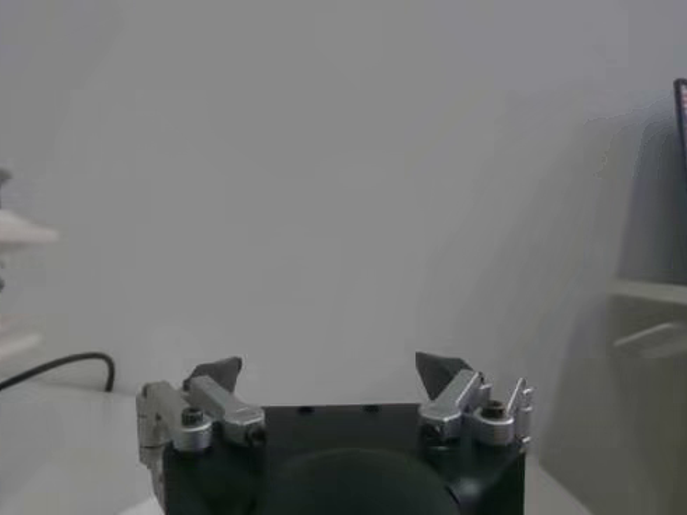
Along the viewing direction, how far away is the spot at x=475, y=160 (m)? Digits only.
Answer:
0.573
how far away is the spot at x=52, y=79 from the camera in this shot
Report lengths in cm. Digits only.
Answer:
49.9
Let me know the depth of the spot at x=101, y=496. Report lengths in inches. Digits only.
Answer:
12.7
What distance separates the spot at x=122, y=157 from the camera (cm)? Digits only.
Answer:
51.0
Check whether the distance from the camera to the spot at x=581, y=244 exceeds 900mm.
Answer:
No.
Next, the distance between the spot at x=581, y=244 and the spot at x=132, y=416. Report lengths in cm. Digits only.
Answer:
56.6
